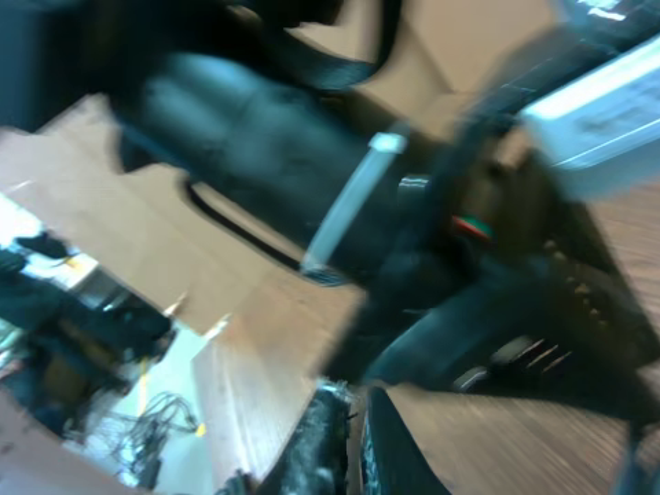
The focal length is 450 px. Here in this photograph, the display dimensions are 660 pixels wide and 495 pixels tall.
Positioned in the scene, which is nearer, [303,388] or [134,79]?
[134,79]

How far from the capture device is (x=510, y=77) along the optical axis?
94mm

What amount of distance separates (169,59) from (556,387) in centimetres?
15.1

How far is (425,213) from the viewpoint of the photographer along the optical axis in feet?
0.38

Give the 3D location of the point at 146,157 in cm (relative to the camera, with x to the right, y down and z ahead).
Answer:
(-6.3, -3.1, 15.8)

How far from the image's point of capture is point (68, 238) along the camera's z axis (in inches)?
32.91

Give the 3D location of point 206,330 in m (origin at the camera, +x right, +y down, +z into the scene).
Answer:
(-0.259, 0.177, 0.969)

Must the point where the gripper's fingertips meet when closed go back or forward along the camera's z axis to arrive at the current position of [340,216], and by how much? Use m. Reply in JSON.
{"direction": "forward", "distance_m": 0.033}

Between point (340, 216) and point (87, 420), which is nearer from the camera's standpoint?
point (340, 216)

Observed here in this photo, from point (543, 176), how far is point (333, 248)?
68mm

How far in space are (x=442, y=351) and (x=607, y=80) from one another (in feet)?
0.26

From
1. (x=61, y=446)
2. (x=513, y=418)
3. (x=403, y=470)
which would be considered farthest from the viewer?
(x=513, y=418)

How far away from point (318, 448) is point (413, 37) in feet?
3.29

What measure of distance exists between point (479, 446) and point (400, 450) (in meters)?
0.40

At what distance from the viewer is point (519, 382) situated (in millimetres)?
134

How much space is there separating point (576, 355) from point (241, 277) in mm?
885

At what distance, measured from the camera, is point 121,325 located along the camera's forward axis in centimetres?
350.9

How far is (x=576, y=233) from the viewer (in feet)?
0.45

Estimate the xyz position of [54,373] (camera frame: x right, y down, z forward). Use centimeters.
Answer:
(-190.5, 87.3, 322.6)

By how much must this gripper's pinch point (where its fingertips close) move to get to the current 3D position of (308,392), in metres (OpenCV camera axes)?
(-0.036, 0.170, 0.541)

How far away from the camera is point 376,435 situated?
71mm

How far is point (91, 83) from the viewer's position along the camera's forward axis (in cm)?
13.4

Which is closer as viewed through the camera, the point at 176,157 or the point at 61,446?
the point at 176,157

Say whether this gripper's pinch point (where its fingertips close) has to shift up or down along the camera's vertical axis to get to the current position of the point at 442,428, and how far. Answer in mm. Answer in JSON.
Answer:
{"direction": "down", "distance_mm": 152}

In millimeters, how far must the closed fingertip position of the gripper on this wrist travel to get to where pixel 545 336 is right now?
57

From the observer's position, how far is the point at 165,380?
121.85 inches

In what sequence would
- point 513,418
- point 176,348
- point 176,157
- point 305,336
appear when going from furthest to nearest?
1. point 176,348
2. point 305,336
3. point 513,418
4. point 176,157
